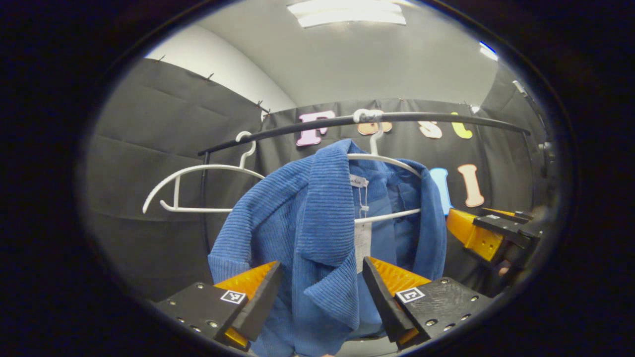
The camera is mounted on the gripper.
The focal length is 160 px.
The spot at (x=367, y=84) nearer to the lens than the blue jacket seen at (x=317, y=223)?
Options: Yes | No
No

